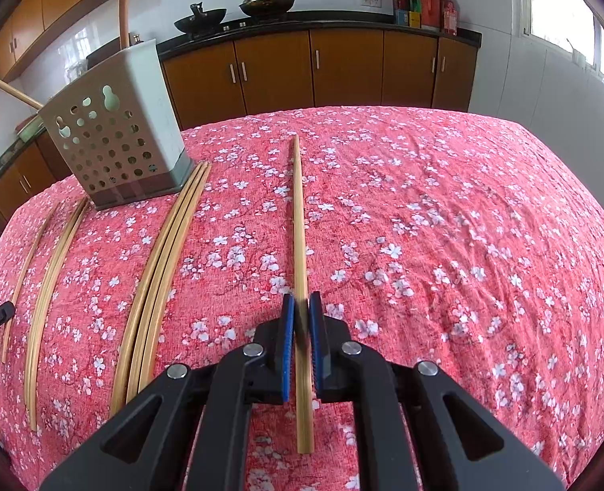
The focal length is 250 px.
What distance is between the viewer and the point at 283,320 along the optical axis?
97 millimetres

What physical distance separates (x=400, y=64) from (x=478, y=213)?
1400 mm

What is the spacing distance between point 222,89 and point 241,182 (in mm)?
1175

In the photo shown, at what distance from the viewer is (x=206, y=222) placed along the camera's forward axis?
6.96 inches

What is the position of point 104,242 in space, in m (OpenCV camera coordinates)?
(-0.180, -0.002, 0.173)

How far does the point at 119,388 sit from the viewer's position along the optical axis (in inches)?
3.75

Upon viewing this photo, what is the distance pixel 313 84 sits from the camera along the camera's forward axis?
1113 mm

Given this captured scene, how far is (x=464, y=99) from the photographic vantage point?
1.23 metres

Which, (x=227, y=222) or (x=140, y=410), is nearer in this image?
(x=140, y=410)

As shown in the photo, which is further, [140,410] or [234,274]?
[234,274]

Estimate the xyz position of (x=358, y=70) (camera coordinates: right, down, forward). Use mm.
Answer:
(308, -946, 1072)

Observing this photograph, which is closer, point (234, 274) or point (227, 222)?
point (234, 274)

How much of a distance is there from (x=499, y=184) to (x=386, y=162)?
0.13 m

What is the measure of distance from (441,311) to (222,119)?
53.99 inches

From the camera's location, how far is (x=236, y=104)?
112.3cm

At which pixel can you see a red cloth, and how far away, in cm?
(441, 228), 15.6 cm

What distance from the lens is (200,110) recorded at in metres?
1.10

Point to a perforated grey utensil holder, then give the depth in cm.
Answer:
[116, 139], 15.3 cm

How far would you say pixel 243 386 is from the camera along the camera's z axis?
0.201 feet
